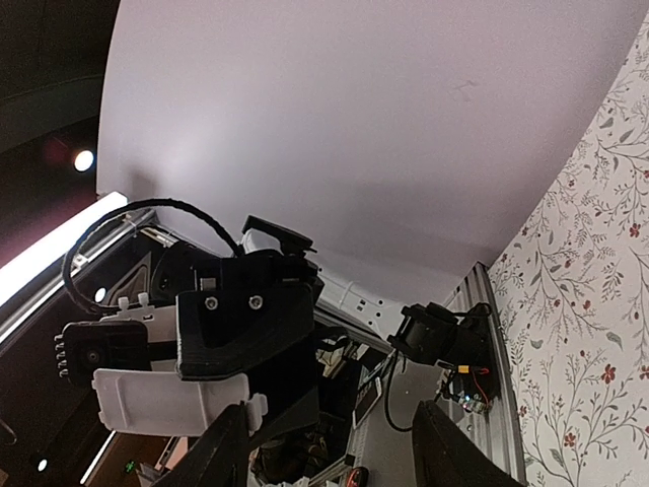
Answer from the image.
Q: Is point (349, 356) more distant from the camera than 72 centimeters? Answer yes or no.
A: yes
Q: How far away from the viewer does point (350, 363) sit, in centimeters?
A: 129.5 centimeters
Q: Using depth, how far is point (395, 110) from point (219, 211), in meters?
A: 0.435 meters
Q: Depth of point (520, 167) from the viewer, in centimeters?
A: 54.9 centimeters
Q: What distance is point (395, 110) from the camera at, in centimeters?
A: 56.4 centimeters
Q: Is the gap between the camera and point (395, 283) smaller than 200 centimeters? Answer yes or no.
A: yes
